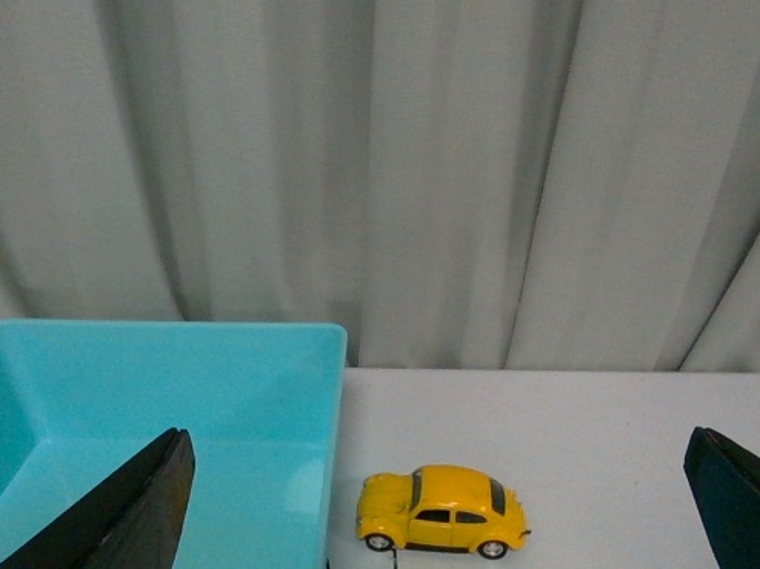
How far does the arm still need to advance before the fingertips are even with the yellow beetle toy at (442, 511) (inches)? Estimated 7.0 inches.
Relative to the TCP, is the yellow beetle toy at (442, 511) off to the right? yes
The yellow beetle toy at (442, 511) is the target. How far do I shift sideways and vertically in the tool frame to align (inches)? It's 1.2 inches to the right and 8.6 inches down in the gripper's frame.
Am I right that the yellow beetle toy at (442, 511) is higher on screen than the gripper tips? No.
